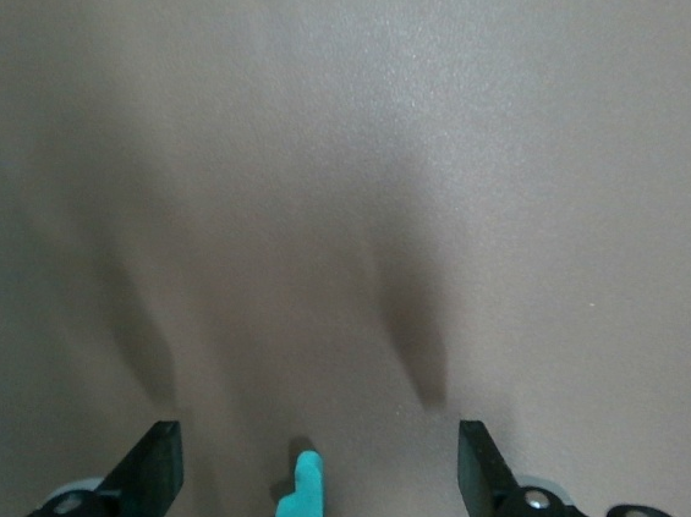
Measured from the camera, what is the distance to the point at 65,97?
5.86 inches

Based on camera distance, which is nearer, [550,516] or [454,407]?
[550,516]

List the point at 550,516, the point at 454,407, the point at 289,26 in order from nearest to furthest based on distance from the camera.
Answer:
the point at 550,516 < the point at 289,26 < the point at 454,407

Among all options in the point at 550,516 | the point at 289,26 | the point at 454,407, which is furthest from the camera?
the point at 454,407

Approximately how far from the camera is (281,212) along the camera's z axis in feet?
0.506

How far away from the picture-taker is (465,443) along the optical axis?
0.139 meters

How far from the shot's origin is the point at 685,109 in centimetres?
14.6

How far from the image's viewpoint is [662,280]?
15.5 cm

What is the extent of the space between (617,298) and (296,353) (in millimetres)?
109

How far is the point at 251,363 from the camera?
0.536 feet

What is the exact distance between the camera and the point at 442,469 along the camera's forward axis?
169mm

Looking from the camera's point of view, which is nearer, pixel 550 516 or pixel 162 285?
pixel 550 516

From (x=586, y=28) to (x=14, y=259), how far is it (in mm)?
199

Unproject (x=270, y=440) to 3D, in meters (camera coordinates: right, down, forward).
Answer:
(-0.026, 0.064, 0.168)

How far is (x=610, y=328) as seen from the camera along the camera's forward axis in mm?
159

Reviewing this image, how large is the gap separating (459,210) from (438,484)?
9.8cm

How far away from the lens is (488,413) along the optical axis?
0.541 ft

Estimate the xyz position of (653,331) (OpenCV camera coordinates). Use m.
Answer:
(0.104, 0.025, 0.158)

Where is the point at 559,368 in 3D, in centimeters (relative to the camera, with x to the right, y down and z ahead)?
(7.3, 3.8, 16.1)

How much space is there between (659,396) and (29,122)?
22.9cm

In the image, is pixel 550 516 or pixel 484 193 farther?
pixel 484 193

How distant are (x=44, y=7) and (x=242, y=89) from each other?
0.213 ft

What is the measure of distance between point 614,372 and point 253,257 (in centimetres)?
12.9
